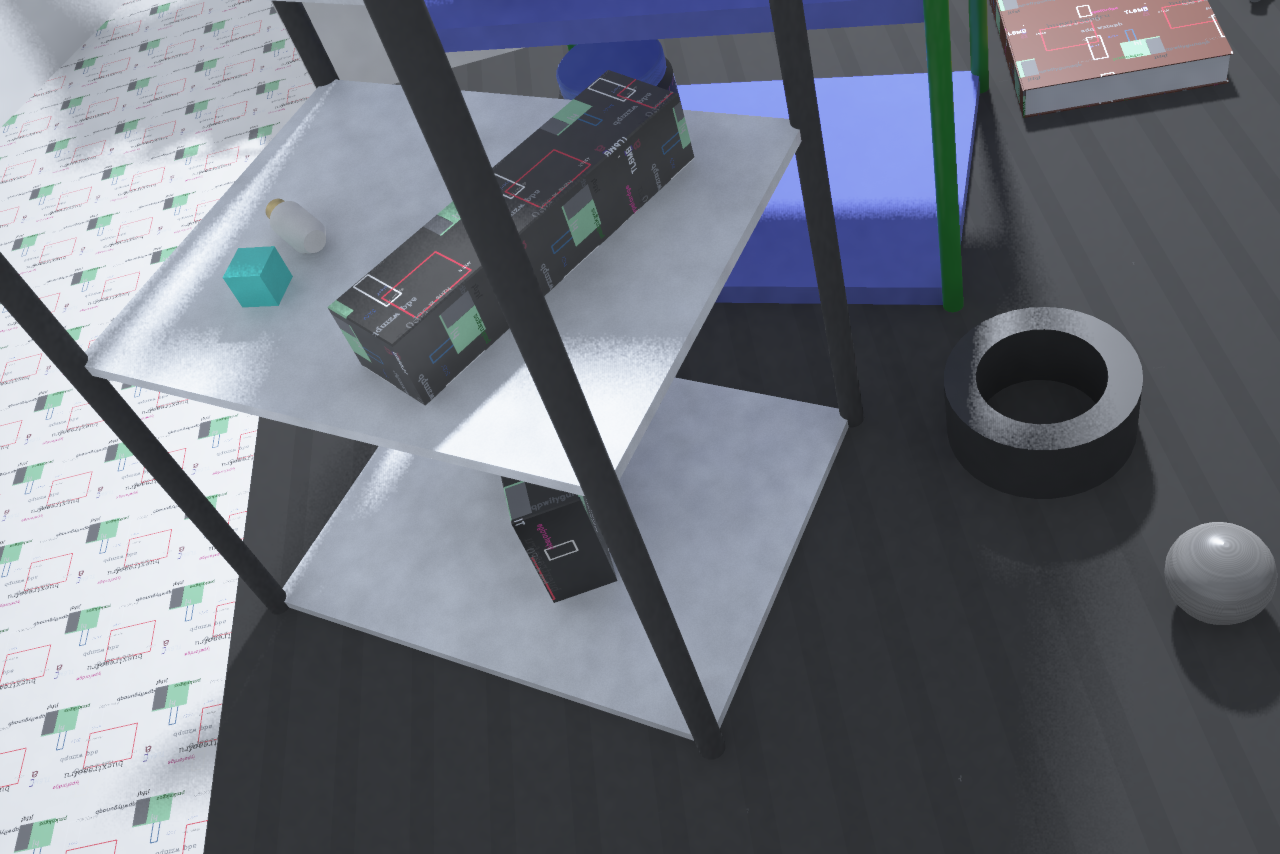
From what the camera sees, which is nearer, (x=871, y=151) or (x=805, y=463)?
(x=805, y=463)

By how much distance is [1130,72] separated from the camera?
0.938 meters

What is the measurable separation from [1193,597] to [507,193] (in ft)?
1.342

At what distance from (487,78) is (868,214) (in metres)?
0.450

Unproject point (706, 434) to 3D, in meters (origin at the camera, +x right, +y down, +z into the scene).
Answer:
(0.045, 0.005, 0.830)

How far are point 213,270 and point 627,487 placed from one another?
0.294m

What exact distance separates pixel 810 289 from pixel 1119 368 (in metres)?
0.230

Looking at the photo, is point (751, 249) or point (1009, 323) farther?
point (751, 249)

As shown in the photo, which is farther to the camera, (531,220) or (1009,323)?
(1009,323)

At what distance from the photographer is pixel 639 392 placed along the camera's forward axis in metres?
0.544

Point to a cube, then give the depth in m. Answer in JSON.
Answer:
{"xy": [258, 276], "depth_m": 0.626}

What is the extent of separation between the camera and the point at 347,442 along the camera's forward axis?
915mm

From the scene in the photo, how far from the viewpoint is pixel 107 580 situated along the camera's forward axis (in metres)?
1.901

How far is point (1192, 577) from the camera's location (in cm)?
64.4

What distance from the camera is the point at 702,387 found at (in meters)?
0.858

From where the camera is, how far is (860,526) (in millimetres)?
764

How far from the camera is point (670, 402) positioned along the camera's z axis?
856 millimetres

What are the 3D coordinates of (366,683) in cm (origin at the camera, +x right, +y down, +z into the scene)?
(-17.1, 16.1, 77.5)

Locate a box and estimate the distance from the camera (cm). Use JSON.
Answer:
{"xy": [555, 219], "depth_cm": 58.1}
